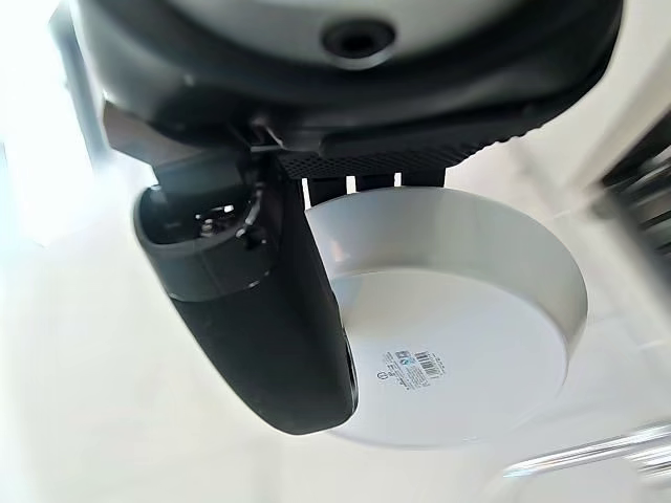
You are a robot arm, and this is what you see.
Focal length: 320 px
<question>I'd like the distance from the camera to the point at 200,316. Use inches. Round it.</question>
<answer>About 3 inches.</answer>
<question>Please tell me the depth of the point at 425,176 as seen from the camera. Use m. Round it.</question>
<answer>About 0.12 meters from the camera.</answer>
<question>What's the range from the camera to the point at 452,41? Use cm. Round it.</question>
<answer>4 centimeters or so.</answer>
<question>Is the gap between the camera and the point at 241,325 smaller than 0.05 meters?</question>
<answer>No</answer>
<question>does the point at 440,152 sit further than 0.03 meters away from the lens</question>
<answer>Yes</answer>
